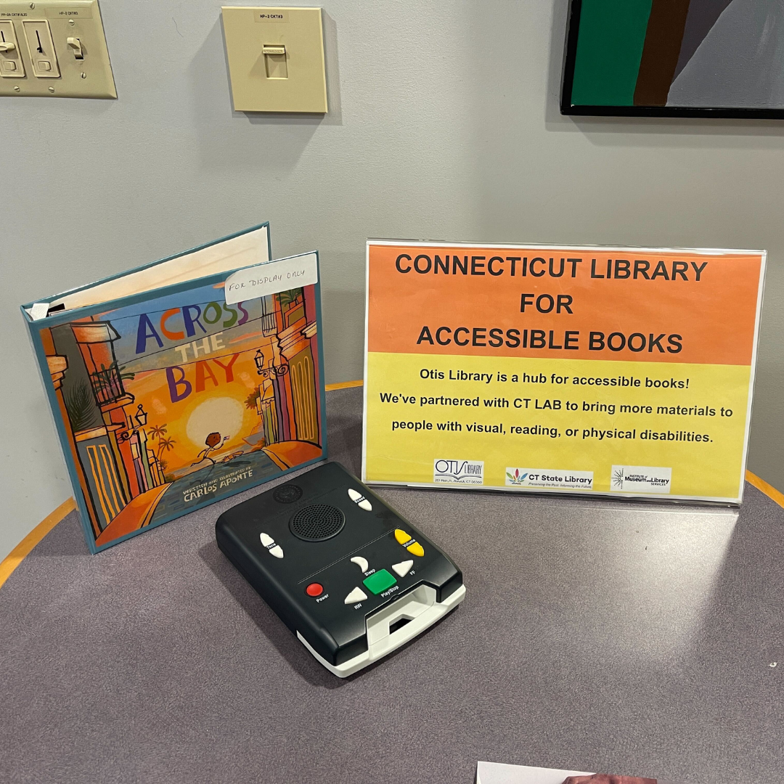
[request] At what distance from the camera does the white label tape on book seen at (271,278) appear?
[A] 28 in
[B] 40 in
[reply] [B]
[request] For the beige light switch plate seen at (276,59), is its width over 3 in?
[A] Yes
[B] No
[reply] [A]
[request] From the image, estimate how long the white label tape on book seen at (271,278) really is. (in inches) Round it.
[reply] 4 in
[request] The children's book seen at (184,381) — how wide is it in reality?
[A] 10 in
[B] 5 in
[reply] [A]
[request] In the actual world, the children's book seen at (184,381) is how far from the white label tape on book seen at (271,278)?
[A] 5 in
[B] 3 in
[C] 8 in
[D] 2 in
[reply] [A]
